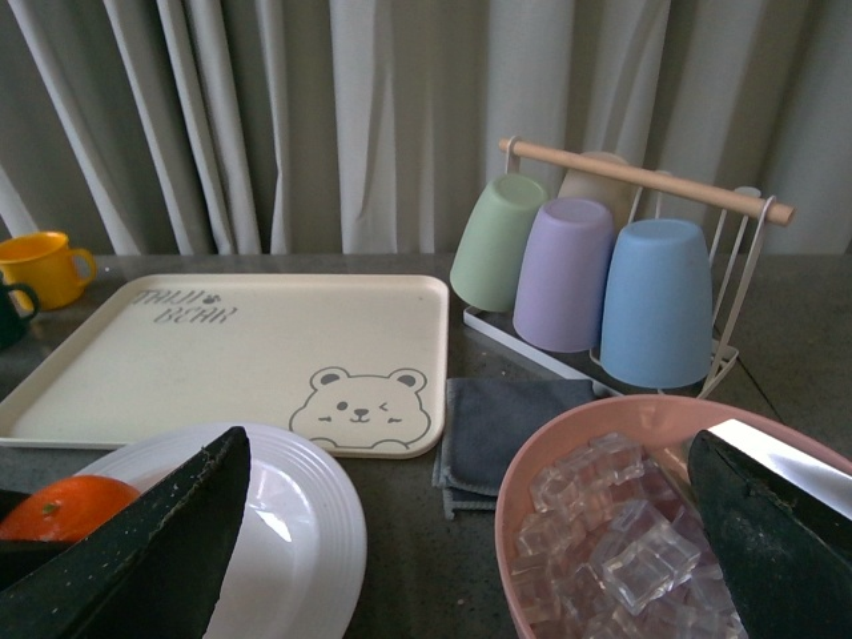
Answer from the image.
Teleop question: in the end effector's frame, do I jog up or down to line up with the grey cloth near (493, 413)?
down
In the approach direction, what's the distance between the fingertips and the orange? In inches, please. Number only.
3.9
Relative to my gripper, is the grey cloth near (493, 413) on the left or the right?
right
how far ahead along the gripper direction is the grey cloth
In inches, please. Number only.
9.9
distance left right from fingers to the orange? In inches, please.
7.3 left
